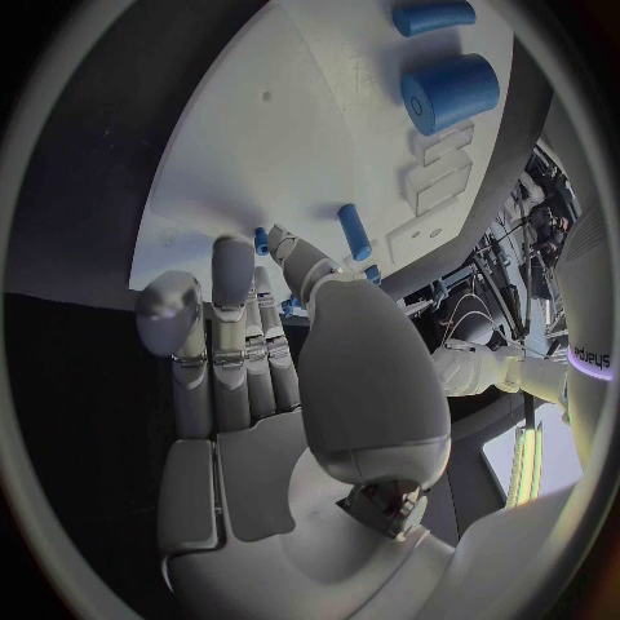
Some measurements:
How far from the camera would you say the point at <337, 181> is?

Maybe 121 mm.

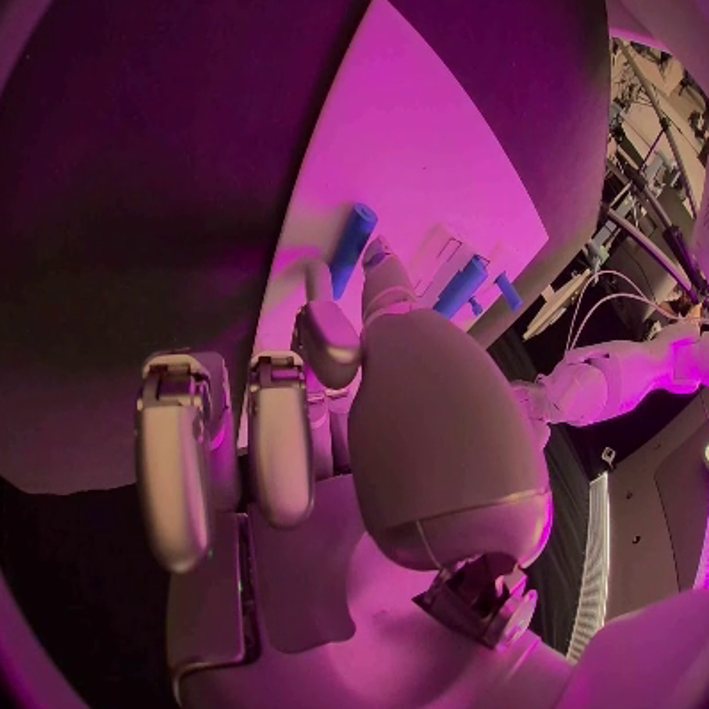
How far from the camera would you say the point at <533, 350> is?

Maybe 2245 mm.

